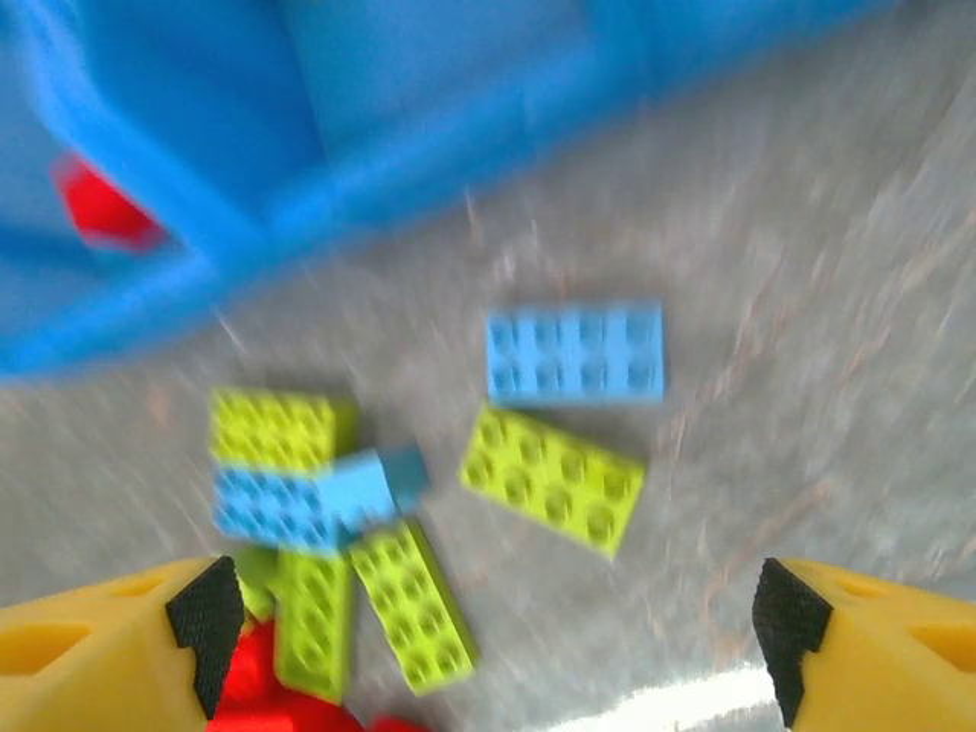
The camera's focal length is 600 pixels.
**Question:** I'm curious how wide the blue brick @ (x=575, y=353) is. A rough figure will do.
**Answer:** roughly 0.03 m

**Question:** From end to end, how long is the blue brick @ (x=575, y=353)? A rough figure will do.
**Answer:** roughly 0.06 m

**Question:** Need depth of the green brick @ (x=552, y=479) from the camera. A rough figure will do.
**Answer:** roughly 0.21 m

